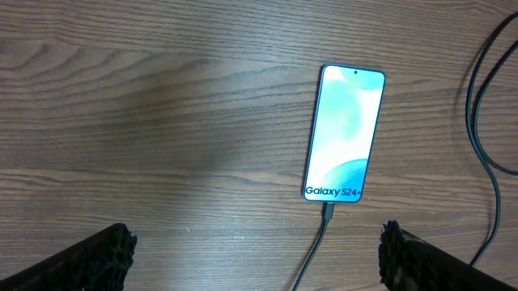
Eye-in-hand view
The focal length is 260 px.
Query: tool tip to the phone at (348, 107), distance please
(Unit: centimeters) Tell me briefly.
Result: The gap between the jaw tips and the phone at (348, 107) is about 23.5 cm.
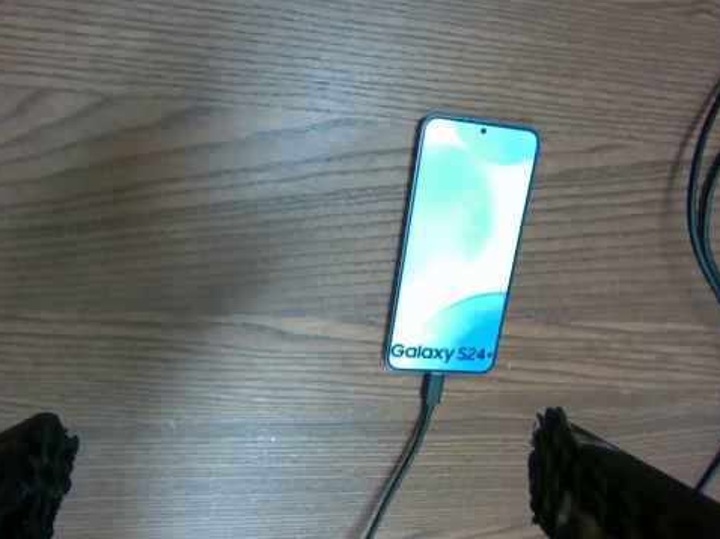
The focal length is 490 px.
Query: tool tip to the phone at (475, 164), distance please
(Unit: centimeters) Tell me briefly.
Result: The gap between the jaw tips and the phone at (475, 164) is about 23.9 cm.
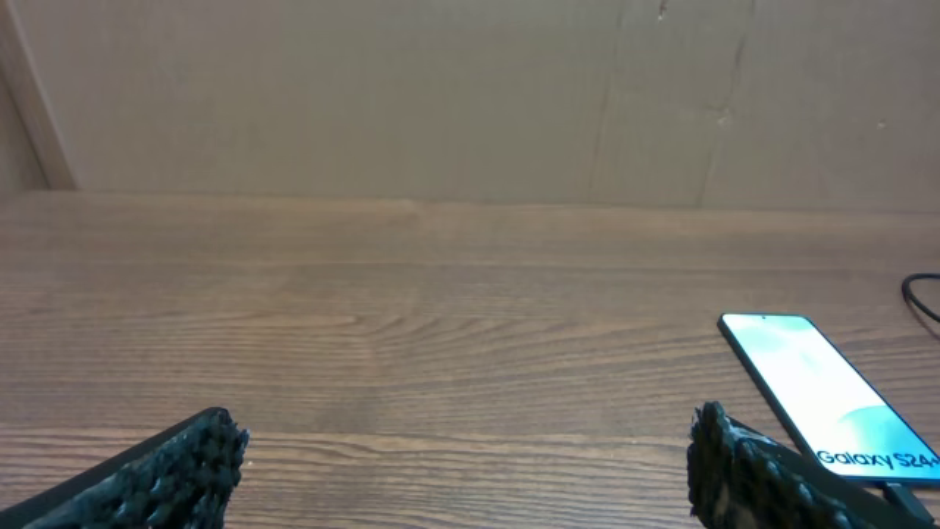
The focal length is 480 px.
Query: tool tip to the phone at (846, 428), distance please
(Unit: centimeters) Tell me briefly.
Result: The gap between the jaw tips and the phone at (846, 428) is about 32.5 cm.
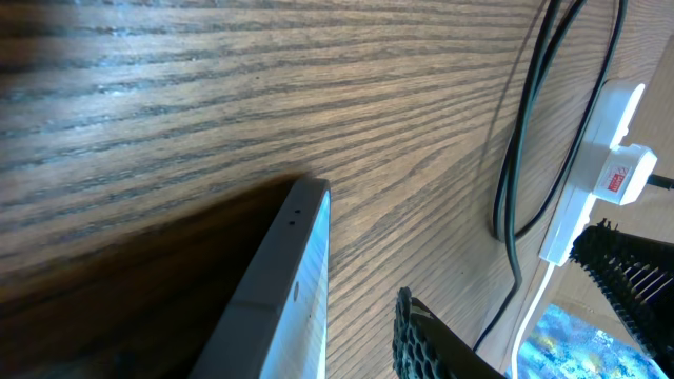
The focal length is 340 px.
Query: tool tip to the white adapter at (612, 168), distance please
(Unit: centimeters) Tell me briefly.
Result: The gap between the jaw tips and the white adapter at (612, 168) is about 34.8 cm.
